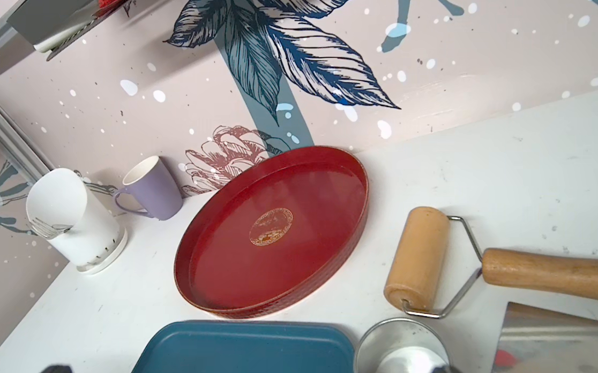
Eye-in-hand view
> What depth does the camera see the point at x=222, y=177 at?
Roughly 69.3 centimetres
> In this photo, does the point at x=382, y=189 lie less than 20 centimetres from the point the shot was taken from?
No
> Check: the point at x=224, y=190 nearer than 100 centimetres to camera?
Yes
> From where this photo was taken, how far away is the point at x=344, y=99?
Roughly 56.4 centimetres
> What's the depth of the point at x=594, y=113 in this frame?
Roughly 44.4 centimetres
> Is the distance from the camera to the point at x=76, y=105 smaller than the distance from the camera to the point at x=532, y=268?
No
